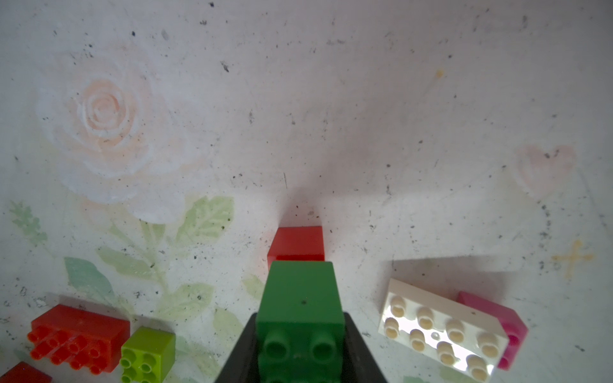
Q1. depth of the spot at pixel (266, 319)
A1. 7.7 cm from the camera.

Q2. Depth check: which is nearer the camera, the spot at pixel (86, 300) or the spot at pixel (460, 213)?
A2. The spot at pixel (460, 213), I think.

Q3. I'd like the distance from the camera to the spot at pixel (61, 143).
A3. The depth is 15.1 cm.

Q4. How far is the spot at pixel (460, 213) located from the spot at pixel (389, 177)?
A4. I get 5.4 cm.

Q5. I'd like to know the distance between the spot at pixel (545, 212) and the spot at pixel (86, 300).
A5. I'd say 35.6 cm.

